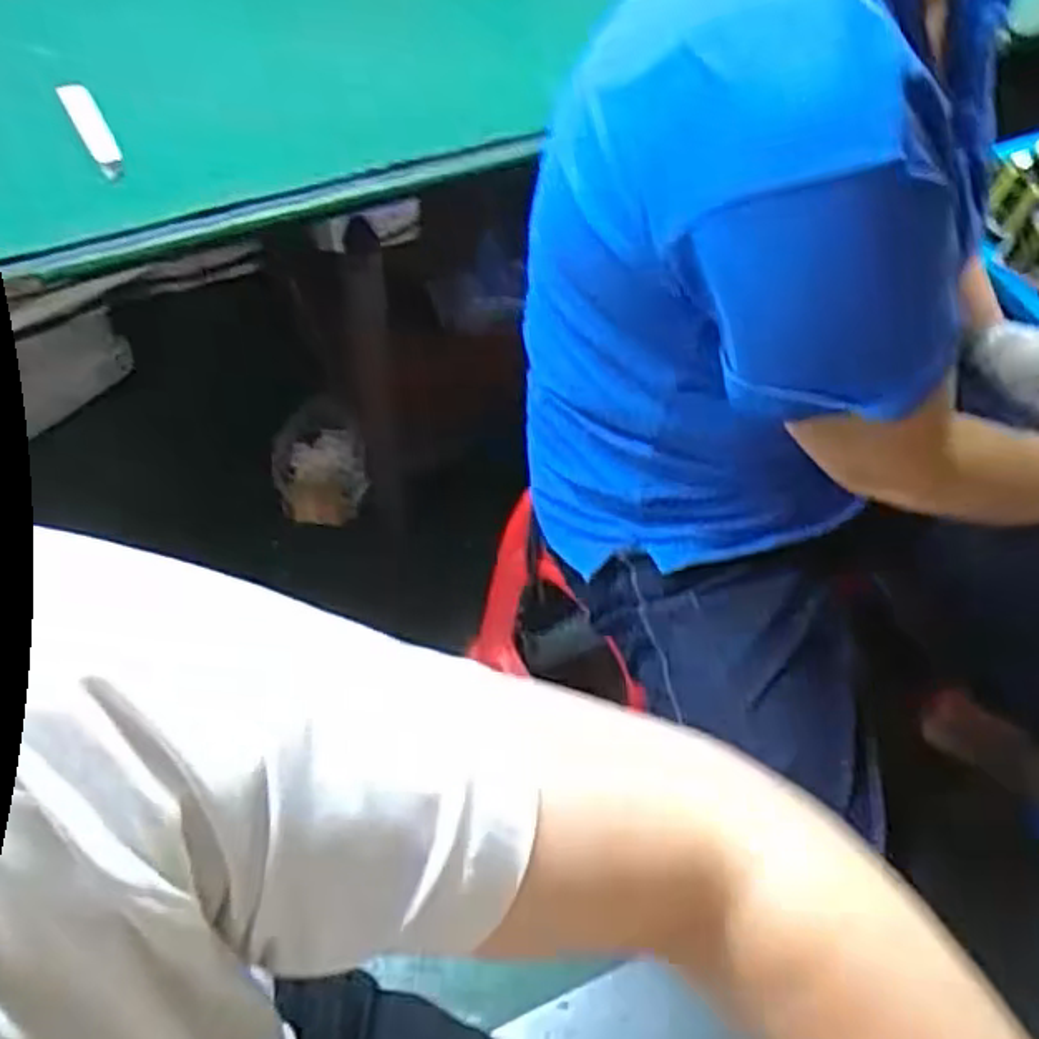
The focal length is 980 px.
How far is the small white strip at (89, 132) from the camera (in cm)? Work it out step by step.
Edge pixels: (67, 84), (118, 176)
True span ≈ 9.3 cm
Span in pixels = √((118 − 67)² + (176 − 84)²) = 105 px
Depth = focal length × true span / span in pixels = 980 × 9.3 / 105 = 86.8 cm
